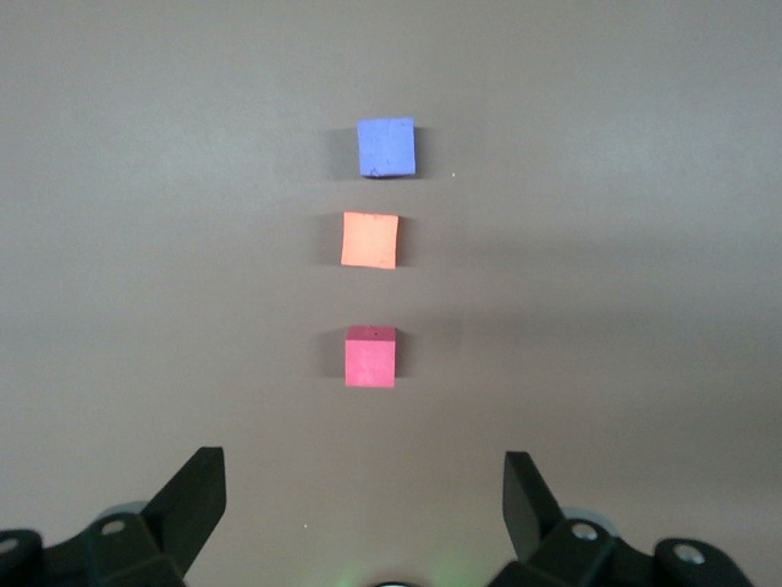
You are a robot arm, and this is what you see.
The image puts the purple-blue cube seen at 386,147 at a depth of 52.0 centimeters.
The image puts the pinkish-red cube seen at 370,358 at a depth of 57.3 centimeters.
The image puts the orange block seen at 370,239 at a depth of 54.0 centimeters.
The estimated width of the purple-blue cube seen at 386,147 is 6.2 centimeters.
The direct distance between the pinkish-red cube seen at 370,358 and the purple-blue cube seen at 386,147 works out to 24.5 centimeters.
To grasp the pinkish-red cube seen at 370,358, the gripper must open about 6.2 centimeters.
